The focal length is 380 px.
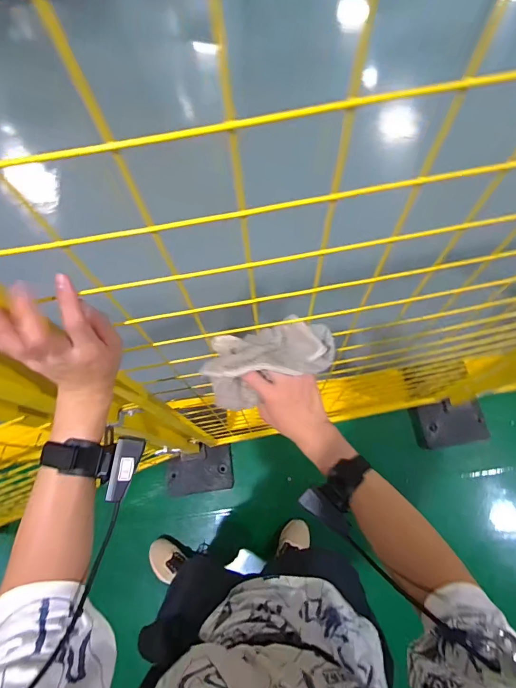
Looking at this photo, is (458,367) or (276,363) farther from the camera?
(458,367)

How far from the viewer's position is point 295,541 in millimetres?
1270

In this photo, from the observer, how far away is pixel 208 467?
1367mm

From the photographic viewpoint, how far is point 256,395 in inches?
19.23

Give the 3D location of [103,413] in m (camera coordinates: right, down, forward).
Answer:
(-0.167, 0.075, 0.407)

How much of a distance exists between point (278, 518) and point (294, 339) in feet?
3.572

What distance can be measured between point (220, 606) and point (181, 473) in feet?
2.676

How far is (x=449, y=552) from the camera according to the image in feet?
1.324

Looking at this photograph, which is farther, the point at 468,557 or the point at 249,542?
the point at 468,557

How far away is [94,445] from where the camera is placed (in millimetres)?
399

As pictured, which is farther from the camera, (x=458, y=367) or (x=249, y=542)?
(x=249, y=542)

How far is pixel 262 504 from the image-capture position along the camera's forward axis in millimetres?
1374

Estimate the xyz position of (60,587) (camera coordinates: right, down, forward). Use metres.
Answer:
(-0.183, 0.226, 0.349)

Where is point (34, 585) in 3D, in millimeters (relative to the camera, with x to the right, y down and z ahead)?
(-200, 216, 337)

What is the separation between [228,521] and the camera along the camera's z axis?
1.364m

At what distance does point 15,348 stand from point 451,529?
65.31 inches

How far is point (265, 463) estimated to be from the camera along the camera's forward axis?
4.624 ft

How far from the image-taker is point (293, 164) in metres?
0.365

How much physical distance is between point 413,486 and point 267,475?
577mm

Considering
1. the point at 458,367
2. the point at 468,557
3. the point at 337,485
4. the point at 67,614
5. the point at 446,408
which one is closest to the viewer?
the point at 67,614

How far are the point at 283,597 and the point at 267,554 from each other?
79.2 cm

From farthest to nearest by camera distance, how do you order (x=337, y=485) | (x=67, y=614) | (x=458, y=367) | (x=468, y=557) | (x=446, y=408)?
(x=468, y=557) → (x=446, y=408) → (x=458, y=367) → (x=337, y=485) → (x=67, y=614)

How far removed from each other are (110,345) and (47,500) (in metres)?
0.163
